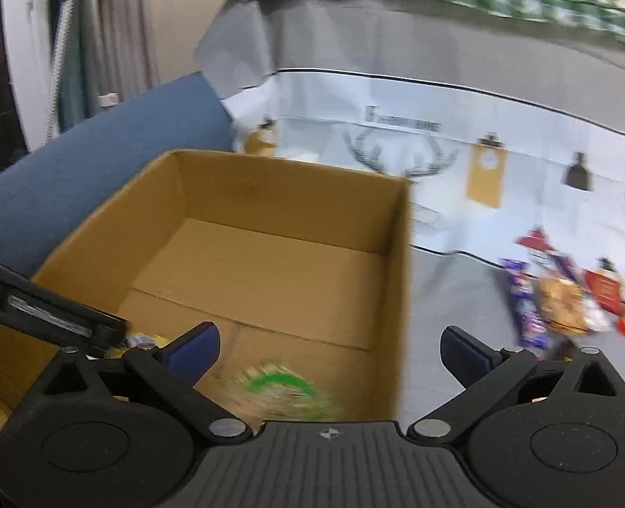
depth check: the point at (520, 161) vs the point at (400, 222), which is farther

The point at (520, 161).

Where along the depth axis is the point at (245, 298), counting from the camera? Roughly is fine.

13 in.

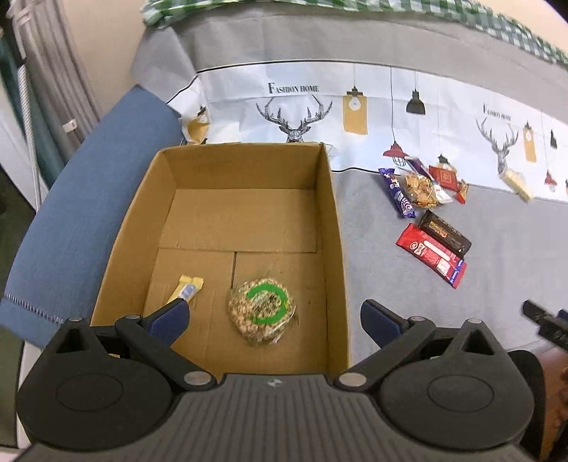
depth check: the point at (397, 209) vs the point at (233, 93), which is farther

The point at (233, 93).

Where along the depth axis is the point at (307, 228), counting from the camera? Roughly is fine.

17 in.

